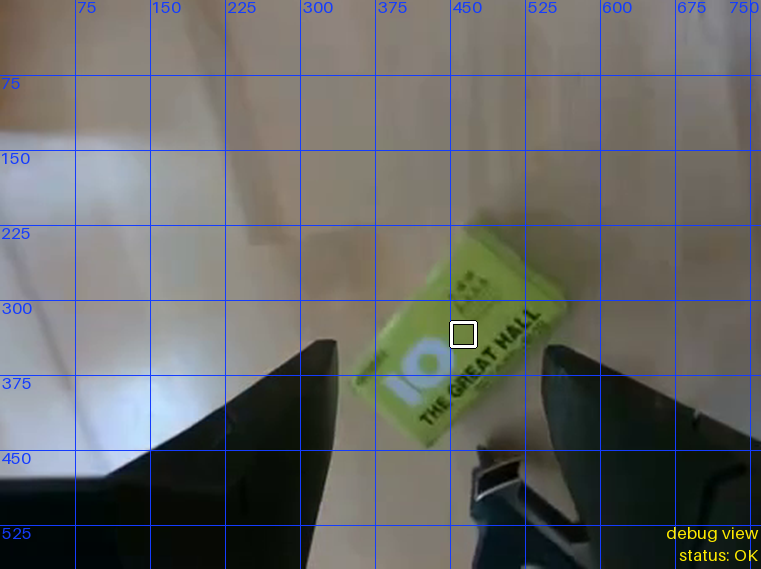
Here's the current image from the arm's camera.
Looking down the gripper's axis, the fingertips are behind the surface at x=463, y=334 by 3.7 centimetres.
